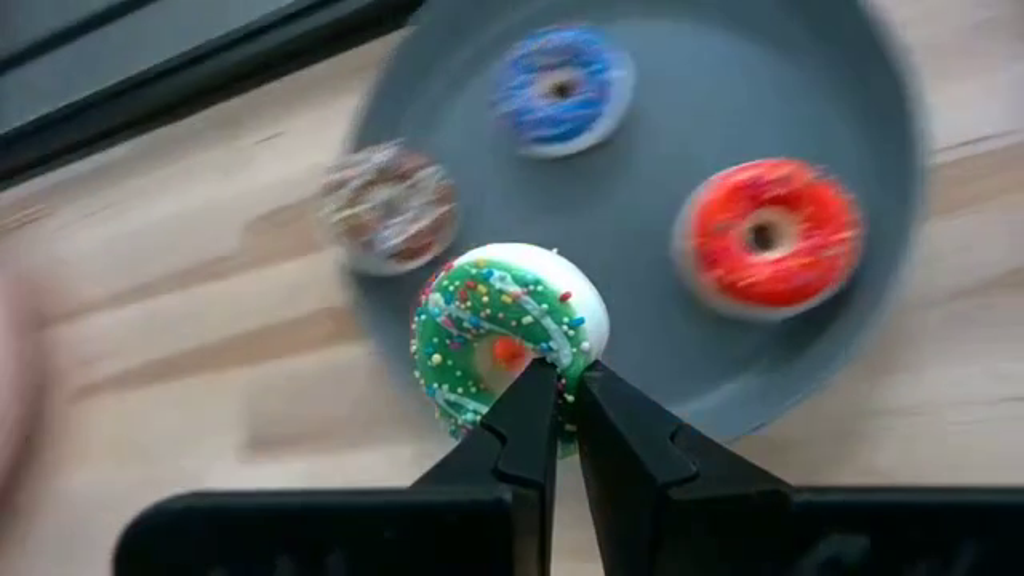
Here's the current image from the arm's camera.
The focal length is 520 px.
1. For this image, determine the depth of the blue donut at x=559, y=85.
18.7 centimeters
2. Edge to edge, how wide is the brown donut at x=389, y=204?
5.0 centimeters
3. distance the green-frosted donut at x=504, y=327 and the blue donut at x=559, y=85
11.6 centimeters
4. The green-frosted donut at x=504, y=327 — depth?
10.6 centimeters
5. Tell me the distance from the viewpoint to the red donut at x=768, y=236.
15.6 centimeters
